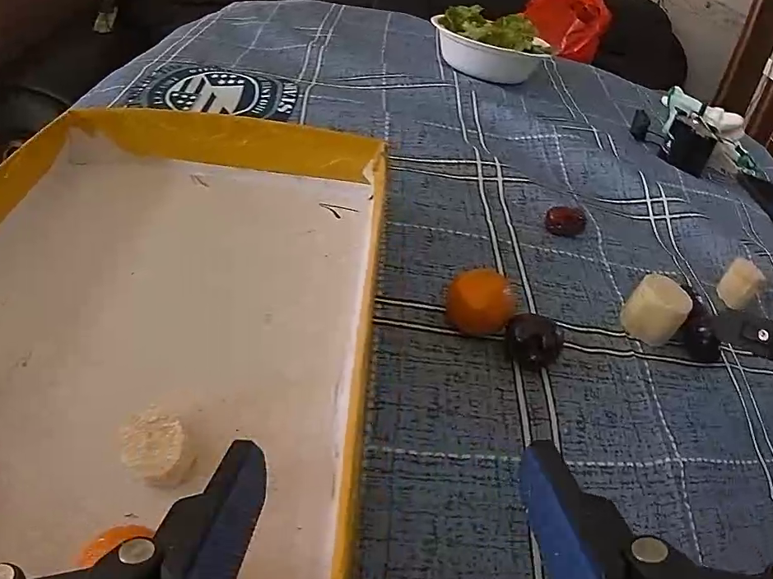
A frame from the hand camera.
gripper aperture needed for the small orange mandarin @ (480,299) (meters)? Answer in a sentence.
The width across the small orange mandarin @ (480,299) works out to 0.035 meters.
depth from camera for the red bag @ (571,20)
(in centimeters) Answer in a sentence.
Measured from the camera, the red bag @ (571,20) is 97.1 centimeters away.
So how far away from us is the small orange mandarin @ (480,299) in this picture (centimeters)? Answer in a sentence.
From where the picture was taken, the small orange mandarin @ (480,299) is about 24.2 centimeters away.
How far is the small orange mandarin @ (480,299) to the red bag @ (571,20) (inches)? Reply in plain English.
Straight-line distance, the small orange mandarin @ (480,299) to the red bag @ (571,20): 41.6 inches.
